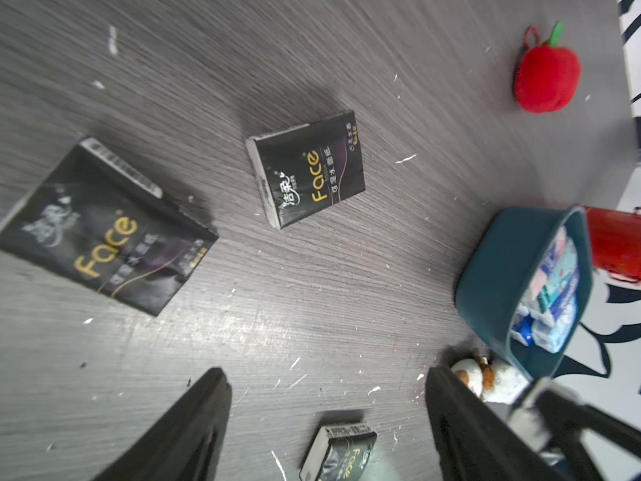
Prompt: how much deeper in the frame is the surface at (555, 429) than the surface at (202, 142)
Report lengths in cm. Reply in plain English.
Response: About 3.2 centimeters.

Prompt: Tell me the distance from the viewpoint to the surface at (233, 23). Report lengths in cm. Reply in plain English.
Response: Maybe 12.8 centimeters.

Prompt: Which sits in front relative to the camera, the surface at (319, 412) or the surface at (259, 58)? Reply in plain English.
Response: Should be the surface at (259, 58).

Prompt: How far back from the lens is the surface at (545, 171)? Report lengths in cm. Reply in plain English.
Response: The camera is 35.5 centimeters from the surface at (545, 171).

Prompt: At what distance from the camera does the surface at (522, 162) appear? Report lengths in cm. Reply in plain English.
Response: 31.3 centimeters or so.

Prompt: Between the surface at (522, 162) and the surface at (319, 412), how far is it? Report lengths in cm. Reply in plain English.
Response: It's about 33.6 centimeters.

